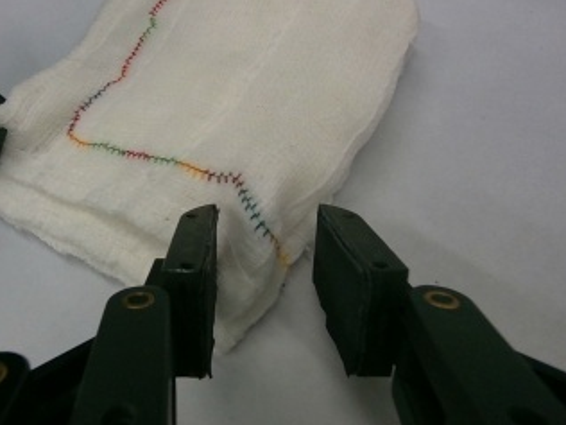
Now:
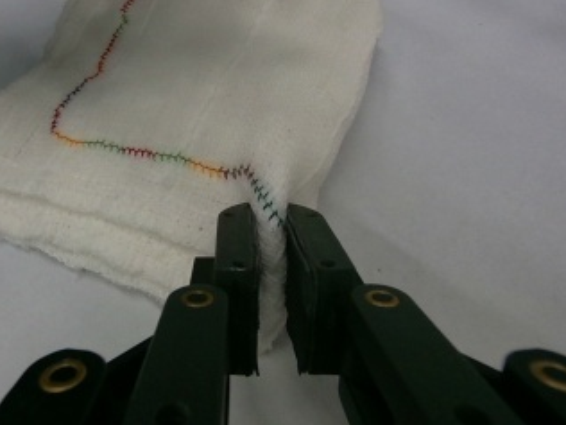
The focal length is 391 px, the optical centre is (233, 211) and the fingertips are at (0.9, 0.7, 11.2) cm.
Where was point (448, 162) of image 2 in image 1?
[504, 164]
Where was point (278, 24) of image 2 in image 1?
[305, 30]
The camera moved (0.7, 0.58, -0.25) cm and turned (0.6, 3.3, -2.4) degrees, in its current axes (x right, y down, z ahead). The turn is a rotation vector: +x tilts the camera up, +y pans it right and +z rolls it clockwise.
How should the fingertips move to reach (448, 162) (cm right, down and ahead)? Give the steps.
Match in image 1: (504, 164)
Lens distortion: small
Corrected for the turn = (504, 164) rotated by (-0.6, -3.3, 2.4) degrees = (473, 180)
Disparity in x = 473 - 448 = 25 px
Pixels from centre = 473 - 233 = 240 px
Depth = (focal length · move right - pixels from centre · move ahead) / disparity = (391 · 0.7 - 240 · (-0.25)) / 25 = (273.7 - (-60)) / 25 = 333.7 / 25 = 13.3 cm
Right of the camera = (x - centre x) · depth / focal length = (448 - 233) · 13.3 / 391 = 7.3 cm
Down from the camera = (y - centre y) · depth / focal length = (162 - 211) · 13.3 / 391 = -1.7 cm
Offset = (right, down, depth) - fingertips = (7.3, -1.7, 13.3) - (0.9, 0.7, 11.2) = (6.4, -2.4, 2.1) cm
Is that point where the fingertips would close? no
